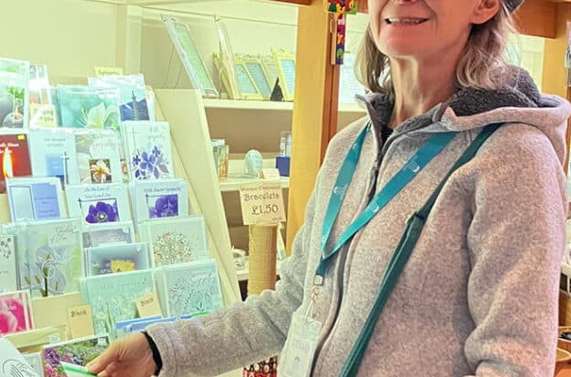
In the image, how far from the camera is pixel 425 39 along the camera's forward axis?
143 cm

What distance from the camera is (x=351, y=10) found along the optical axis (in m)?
2.17

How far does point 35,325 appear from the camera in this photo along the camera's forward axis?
6.70 ft

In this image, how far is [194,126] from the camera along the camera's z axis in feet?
8.19

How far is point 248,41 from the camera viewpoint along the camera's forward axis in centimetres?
276

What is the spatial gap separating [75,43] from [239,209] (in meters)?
0.72

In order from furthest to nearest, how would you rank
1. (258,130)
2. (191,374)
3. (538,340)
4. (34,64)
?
1. (258,130)
2. (34,64)
3. (191,374)
4. (538,340)

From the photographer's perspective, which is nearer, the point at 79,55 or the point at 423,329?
the point at 423,329

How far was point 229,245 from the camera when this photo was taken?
2501mm

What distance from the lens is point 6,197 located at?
6.90 ft

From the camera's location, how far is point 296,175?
7.40 ft

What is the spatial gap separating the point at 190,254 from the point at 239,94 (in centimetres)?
61

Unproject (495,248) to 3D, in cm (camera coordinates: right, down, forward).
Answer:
(29, 8, 127)

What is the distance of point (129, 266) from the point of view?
2284mm

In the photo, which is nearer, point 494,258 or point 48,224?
point 494,258

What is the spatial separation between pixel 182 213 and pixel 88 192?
0.99 ft

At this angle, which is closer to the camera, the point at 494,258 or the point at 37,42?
the point at 494,258

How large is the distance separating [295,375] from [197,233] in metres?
1.04

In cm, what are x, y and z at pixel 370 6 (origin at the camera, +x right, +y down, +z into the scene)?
(14, -30, 151)

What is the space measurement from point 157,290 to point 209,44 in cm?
86

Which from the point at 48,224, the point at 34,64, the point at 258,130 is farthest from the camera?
the point at 258,130

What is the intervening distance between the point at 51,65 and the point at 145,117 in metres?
0.41

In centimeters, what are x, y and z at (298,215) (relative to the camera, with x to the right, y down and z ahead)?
(3, 7, 226)
